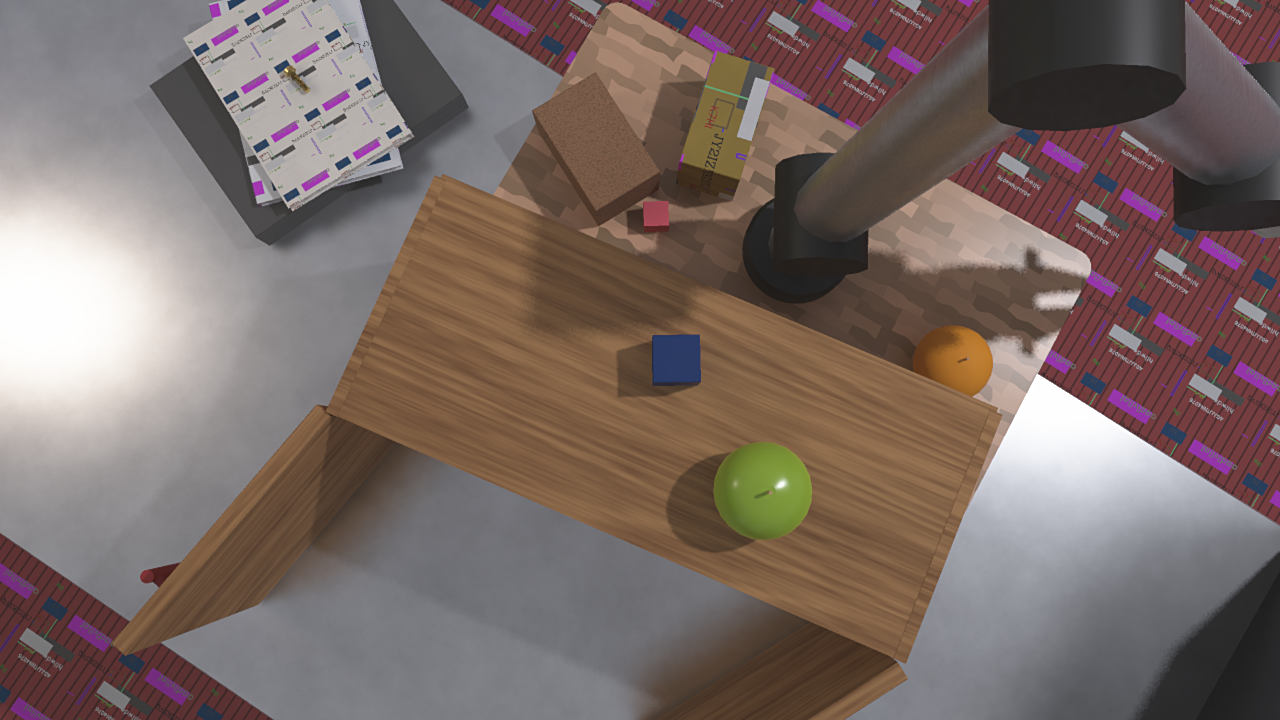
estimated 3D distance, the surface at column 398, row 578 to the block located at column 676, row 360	43.6 cm
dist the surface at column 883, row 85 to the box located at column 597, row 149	88.7 cm
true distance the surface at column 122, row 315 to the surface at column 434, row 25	44.1 cm
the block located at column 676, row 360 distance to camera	69.2 cm
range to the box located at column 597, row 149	93.8 cm
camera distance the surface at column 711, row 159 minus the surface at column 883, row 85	-72.4 cm
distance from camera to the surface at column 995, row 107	46.0 cm
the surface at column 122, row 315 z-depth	98.5 cm
